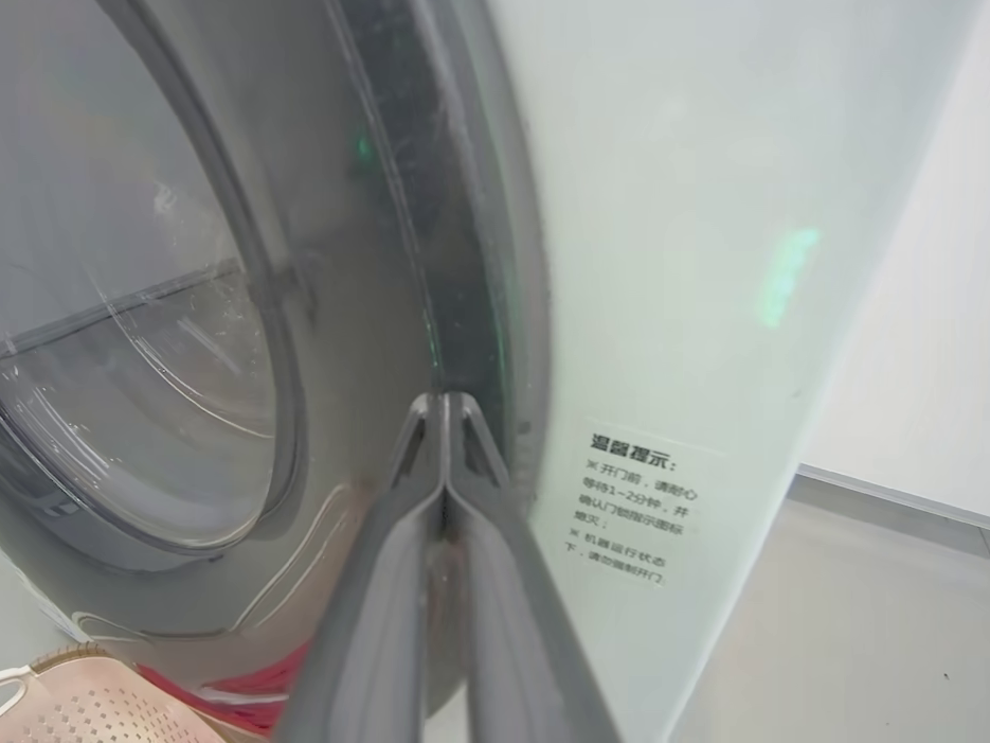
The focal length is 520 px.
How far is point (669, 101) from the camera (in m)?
0.106
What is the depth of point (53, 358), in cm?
33.9
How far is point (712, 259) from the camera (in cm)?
11.6
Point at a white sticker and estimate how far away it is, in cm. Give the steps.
Location: (639, 490)
Edge pixels: (561, 487), (702, 525)
Size in pixels = √((702 - 561)² + (525 - 487)²) = 146 px
True size ≈ 4.0 cm
Distance from the camera = focal length × true size / size in pixels = 520 × 4.0 / 146 = 14.2 cm
